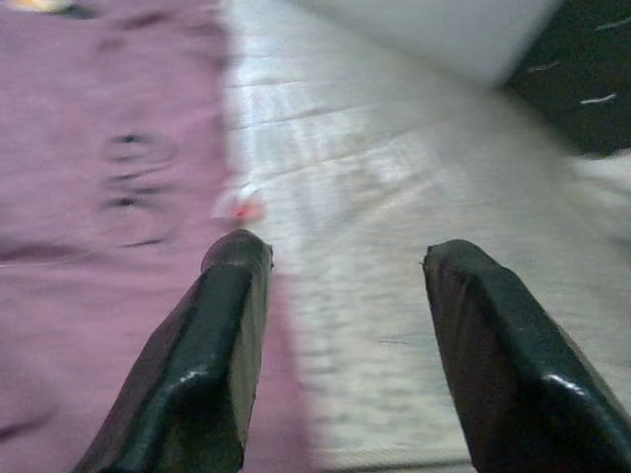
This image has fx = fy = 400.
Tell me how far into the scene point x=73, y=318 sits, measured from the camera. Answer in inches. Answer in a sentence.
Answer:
From where the picture was taken, point x=73, y=318 is about 9.0 inches away.
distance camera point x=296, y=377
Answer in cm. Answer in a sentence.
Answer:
Looking through the camera, point x=296, y=377 is about 26.6 centimeters away.
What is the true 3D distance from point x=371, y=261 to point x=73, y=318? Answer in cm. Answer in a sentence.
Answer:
Going straight from point x=371, y=261 to point x=73, y=318 covers 26.4 centimeters.
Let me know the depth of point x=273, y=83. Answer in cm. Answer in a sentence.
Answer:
Point x=273, y=83 has a depth from the camera of 68.3 centimeters.
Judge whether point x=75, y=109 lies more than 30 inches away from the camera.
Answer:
Nope
